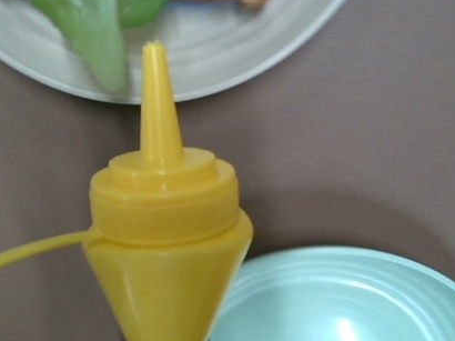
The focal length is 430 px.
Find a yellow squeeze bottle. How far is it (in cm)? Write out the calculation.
Location: (165, 251)
Edges: (93, 226), (233, 274)
Span in pixels = √((233 - 93)² + (274 - 226)²) = 148 px
Physical span ≈ 3.7 cm
Distance = focal length · physical span / span in pixels = 430 · 3.7 / 148 = 10.8 cm
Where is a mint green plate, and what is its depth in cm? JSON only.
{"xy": [368, 329], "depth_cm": 22.8}
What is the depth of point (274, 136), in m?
0.21
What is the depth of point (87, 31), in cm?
13.9
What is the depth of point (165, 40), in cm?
18.8
